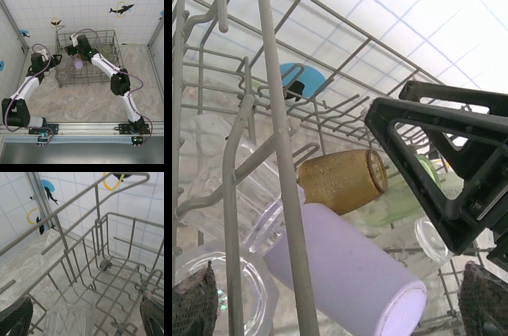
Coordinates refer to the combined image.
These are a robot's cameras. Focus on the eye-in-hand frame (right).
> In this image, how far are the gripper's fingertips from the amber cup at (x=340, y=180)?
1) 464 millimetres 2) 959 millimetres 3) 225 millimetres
3
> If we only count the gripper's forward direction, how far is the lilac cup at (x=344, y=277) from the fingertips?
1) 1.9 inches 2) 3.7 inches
2
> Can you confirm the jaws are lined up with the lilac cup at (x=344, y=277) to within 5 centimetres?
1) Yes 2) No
2
